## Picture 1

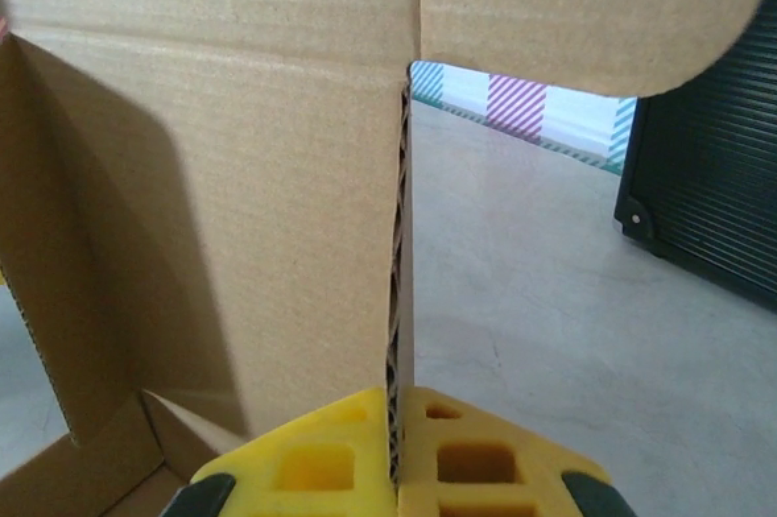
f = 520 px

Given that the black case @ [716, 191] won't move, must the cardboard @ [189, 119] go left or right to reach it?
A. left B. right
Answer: B.
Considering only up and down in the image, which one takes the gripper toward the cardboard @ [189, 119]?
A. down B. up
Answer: B.
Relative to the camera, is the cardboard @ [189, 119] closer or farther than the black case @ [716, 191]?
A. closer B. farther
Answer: A.
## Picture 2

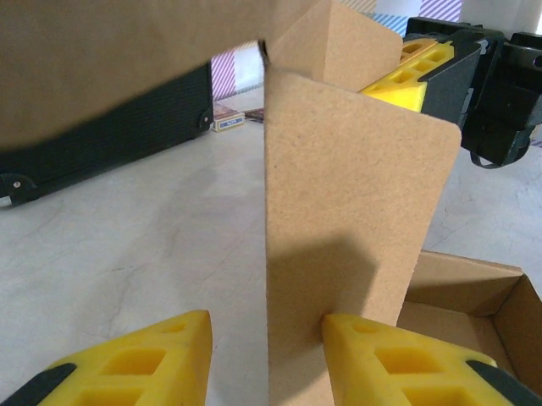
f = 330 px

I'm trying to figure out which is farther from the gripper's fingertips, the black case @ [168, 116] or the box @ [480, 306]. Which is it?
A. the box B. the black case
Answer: B.
